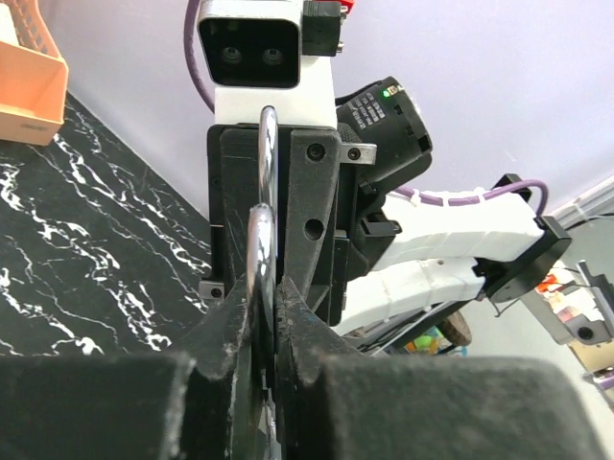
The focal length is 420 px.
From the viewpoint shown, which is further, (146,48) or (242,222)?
(146,48)

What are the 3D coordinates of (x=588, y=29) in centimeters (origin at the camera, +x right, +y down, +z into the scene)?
(35.7, -25.6, 55.7)

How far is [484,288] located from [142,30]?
22.73 inches

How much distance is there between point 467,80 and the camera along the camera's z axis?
0.597 meters

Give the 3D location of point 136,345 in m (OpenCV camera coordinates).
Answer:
(-0.186, 0.126, 0.437)

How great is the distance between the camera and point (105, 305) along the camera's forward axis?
436 millimetres

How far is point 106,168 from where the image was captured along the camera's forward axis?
572 mm

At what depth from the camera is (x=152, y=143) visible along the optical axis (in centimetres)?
66.2

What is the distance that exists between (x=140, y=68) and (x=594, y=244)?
2792mm

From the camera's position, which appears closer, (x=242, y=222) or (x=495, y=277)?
(x=242, y=222)

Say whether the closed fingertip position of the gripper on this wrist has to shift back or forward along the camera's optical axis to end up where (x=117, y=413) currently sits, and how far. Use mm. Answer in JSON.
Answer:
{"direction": "back", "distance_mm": 119}

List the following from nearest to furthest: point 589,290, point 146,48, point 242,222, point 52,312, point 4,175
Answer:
point 242,222
point 52,312
point 4,175
point 146,48
point 589,290

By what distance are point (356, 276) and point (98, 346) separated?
0.270 metres

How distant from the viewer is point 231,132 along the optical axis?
0.176 metres

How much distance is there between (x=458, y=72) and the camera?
1.938 ft

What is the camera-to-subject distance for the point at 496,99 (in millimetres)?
610

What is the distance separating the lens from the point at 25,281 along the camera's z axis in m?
0.380

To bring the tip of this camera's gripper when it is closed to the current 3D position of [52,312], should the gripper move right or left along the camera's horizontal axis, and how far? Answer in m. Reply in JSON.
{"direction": "left", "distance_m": 0.234}

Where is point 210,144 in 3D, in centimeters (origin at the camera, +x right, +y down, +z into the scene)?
(-4.4, -3.9, 18.6)

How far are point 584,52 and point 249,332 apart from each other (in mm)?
657

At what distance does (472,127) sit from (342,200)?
1.632 feet

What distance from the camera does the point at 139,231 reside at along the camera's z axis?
0.547 metres

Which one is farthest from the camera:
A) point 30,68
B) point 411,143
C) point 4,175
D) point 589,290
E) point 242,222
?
point 589,290

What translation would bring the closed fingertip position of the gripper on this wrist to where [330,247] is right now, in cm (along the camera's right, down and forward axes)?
(2.5, -1.2, 4.7)

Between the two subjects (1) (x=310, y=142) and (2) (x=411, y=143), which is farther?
(2) (x=411, y=143)

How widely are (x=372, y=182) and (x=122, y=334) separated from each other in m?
0.320

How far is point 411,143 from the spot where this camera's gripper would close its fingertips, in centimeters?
15.7
